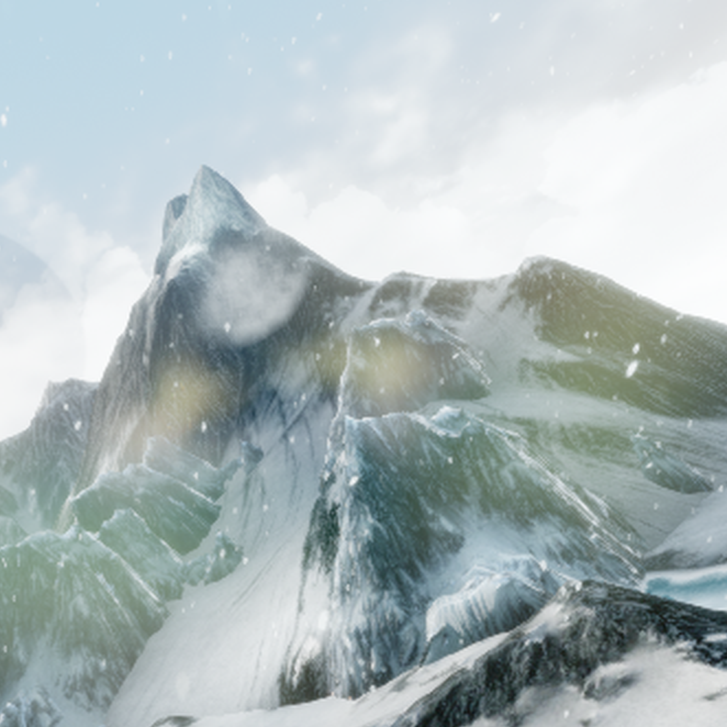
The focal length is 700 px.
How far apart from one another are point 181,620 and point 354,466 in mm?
8910

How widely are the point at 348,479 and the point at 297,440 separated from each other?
1473 cm

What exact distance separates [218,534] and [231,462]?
8.84m

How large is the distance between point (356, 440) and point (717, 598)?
31.0 feet

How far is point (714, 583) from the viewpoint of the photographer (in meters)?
13.3

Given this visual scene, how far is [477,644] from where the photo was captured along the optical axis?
11.9m

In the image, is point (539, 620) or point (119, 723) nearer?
point (539, 620)

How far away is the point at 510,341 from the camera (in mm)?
29434

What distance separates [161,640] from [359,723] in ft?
41.2

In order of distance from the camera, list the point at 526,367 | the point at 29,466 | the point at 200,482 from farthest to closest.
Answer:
the point at 29,466 → the point at 200,482 → the point at 526,367

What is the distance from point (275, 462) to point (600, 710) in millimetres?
25755

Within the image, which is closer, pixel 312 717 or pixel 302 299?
pixel 312 717

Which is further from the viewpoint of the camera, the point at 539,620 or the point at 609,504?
the point at 609,504

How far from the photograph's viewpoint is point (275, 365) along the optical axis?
132 feet

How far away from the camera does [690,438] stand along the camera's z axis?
71.7 ft

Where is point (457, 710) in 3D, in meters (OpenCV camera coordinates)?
(1.17, 4.52, 9.06)

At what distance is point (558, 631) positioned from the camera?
9.28m

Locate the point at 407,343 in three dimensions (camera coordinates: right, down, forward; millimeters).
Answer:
(1523, -638, 27846)

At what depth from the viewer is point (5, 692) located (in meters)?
20.0

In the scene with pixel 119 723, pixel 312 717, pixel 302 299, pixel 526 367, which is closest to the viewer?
pixel 312 717

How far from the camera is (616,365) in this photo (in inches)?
1043

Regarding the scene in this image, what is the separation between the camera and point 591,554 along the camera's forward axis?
1539 cm

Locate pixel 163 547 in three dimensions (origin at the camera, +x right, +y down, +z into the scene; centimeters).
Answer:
(-829, 767, 2764)
